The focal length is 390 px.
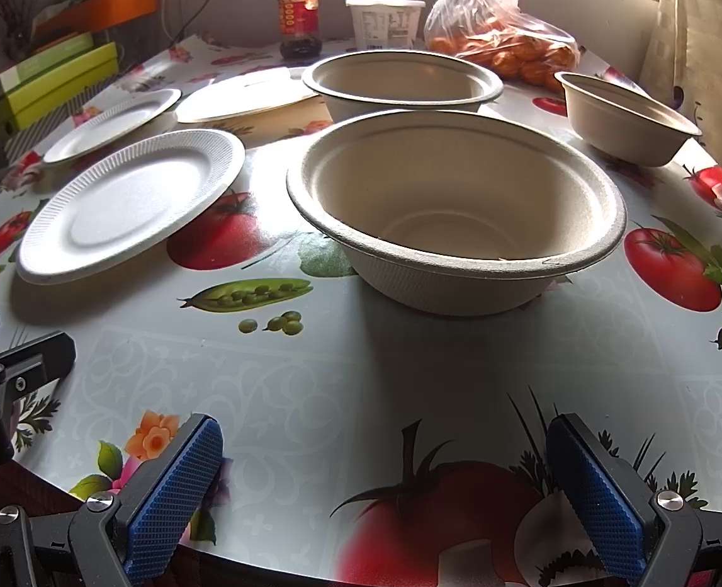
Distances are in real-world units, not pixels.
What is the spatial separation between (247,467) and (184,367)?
4.8 centimetres

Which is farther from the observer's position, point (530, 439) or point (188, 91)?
point (188, 91)

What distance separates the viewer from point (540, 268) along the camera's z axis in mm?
94

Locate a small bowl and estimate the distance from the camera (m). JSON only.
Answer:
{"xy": [626, 121], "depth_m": 0.197}

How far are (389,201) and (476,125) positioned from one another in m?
0.06

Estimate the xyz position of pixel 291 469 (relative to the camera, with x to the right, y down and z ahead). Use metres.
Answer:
(-0.022, 0.052, 0.107)

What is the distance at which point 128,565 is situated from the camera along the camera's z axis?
5.1cm

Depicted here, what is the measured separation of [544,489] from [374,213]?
0.449 ft

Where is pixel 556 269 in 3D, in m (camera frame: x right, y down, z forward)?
(0.052, -0.007, 0.094)

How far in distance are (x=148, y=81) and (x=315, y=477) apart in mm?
649

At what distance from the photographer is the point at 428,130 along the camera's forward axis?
0.18 meters

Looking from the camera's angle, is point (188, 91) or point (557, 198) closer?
point (557, 198)

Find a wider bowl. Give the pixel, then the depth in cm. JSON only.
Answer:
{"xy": [402, 80], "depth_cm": 27.2}

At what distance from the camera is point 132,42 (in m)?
0.60

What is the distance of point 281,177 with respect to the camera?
0.23 m

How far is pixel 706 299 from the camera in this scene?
0.14m

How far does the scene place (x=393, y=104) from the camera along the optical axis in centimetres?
18.5

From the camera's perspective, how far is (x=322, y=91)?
0.658ft

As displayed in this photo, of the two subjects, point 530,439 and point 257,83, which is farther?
point 257,83
